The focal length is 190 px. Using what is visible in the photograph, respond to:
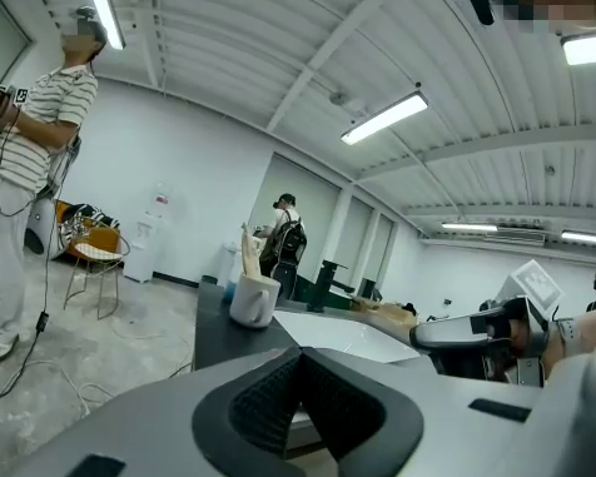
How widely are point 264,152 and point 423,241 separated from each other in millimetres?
4349

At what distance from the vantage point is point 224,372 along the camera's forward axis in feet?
0.232

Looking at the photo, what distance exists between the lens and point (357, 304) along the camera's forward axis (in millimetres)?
3228

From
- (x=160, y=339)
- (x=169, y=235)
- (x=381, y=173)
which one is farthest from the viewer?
(x=381, y=173)

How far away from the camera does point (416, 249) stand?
452.6cm

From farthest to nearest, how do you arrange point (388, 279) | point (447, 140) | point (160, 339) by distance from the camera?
point (388, 279)
point (447, 140)
point (160, 339)

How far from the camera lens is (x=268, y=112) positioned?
260.9 cm

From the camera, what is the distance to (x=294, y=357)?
0.301ft

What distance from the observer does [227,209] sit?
2.760 m

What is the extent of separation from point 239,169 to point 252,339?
2934 mm

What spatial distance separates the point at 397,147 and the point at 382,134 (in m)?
0.318

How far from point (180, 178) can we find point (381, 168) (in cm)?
313.8

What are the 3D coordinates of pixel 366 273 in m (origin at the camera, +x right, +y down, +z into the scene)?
(1.541, 0.780, 4.062)

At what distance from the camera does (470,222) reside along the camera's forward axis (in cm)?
306.5

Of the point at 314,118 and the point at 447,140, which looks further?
the point at 314,118

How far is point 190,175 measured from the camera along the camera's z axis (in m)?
2.493

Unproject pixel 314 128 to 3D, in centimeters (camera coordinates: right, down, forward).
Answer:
(25.6, -168.9, 269.1)

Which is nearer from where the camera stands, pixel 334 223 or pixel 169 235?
pixel 169 235

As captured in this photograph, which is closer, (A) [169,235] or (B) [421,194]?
(A) [169,235]

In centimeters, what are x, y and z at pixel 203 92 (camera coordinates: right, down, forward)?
(-142.2, -226.2, 234.1)

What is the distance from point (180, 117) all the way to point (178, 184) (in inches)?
42.50

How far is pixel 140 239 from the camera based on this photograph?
1.962 meters

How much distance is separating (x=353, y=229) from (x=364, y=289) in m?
1.339
